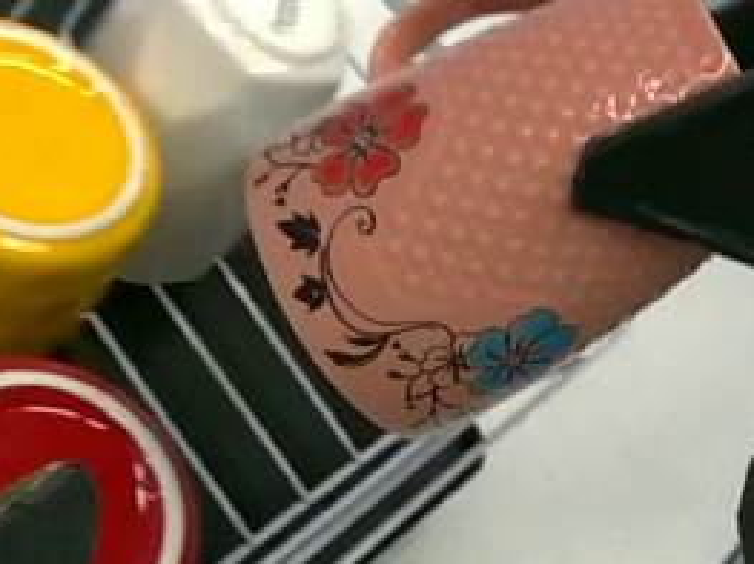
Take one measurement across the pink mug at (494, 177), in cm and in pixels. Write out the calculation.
Actual size ≈ 10.4 cm
Edge pixels: (282, 305), (722, 42)
Size in pixels = √((722 − 282)² + (305 − 42)²) = 513 px
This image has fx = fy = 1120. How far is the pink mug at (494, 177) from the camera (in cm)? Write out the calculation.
Distance from the camera = focal length × actual size / size in pixels = 1120 × 10.4 / 513 = 22.7 cm
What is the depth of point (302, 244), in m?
0.23
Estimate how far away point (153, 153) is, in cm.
33.0
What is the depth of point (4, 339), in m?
0.32
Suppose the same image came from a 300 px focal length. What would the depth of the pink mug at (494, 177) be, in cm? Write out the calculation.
Distance from the camera = focal length × actual size / size in pixels = 300 × 10.4 / 513 = 6.1 cm
